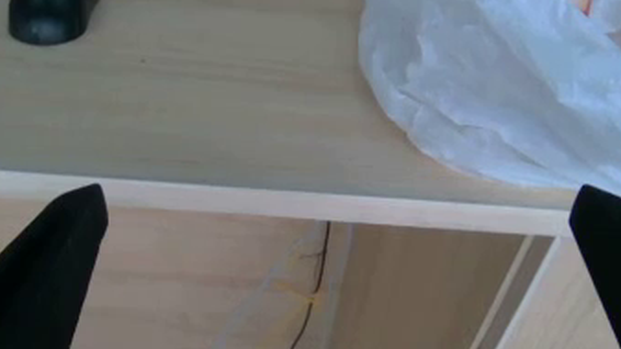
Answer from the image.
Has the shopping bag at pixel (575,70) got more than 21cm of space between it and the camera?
yes

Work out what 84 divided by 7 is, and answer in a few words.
It is 12.

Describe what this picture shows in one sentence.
A gripper's two black fingers frame a light wooden surface with a crumpled whitish plastic bag at the upper right, a dark object at the upper left, and a dark cable hanging below the front edge.

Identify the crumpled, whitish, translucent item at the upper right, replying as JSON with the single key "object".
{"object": "plastic bag"}

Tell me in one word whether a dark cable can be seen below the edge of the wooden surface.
Yes

